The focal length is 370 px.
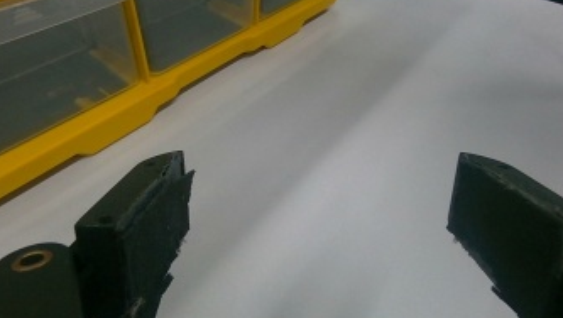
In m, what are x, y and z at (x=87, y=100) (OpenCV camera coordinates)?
(-0.129, -0.039, 0.244)

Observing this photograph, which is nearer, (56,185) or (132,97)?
(56,185)

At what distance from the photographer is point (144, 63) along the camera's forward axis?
0.258 meters

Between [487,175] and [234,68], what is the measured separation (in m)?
0.282

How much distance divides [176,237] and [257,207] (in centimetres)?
15.3

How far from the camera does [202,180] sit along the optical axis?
0.818 ft

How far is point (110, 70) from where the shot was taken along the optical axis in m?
0.244

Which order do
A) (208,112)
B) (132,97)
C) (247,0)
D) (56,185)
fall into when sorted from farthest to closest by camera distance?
(247,0) > (208,112) > (132,97) > (56,185)

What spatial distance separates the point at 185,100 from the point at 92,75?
7.8 centimetres

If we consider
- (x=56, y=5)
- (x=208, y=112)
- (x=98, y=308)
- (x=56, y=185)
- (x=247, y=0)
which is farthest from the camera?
(x=247, y=0)

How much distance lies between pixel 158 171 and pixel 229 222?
155 mm

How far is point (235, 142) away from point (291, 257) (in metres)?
0.099

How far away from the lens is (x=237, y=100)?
306mm

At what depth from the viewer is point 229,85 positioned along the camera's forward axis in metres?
0.318

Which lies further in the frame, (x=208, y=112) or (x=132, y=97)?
(x=208, y=112)

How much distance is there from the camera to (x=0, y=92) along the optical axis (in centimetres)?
19.8

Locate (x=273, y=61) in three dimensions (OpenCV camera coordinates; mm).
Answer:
(-8, -92, 347)

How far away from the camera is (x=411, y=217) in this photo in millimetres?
241

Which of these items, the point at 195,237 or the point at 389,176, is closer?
the point at 195,237

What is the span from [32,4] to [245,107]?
0.516 ft

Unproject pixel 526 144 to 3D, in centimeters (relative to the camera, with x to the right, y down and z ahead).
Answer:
(20.2, -1.2, 29.7)

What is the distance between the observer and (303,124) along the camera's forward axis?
293 millimetres

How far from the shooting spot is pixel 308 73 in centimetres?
33.9
